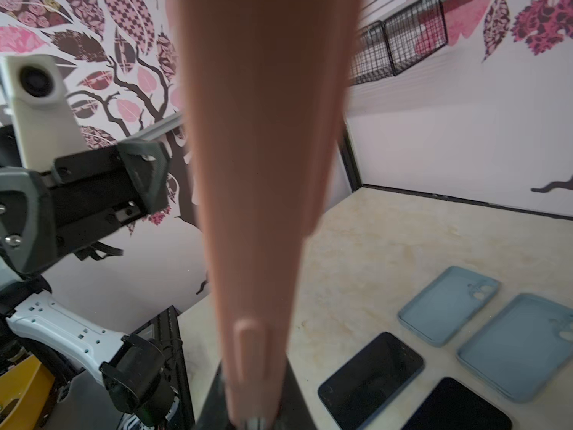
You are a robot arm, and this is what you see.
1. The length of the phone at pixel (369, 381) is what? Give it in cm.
about 14.4 cm
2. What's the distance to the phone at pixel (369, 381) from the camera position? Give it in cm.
about 36.1 cm
